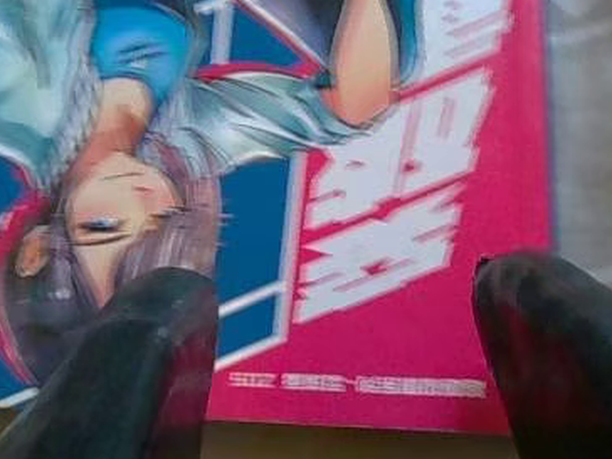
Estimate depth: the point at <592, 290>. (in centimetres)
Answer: 8.0 cm
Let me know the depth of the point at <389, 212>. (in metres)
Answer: 0.137 m
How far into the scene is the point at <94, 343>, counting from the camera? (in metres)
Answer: 0.075 m
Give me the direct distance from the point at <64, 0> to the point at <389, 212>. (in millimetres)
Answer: 96 mm
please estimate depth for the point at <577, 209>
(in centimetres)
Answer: 13.1 cm
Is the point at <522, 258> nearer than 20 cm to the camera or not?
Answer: yep
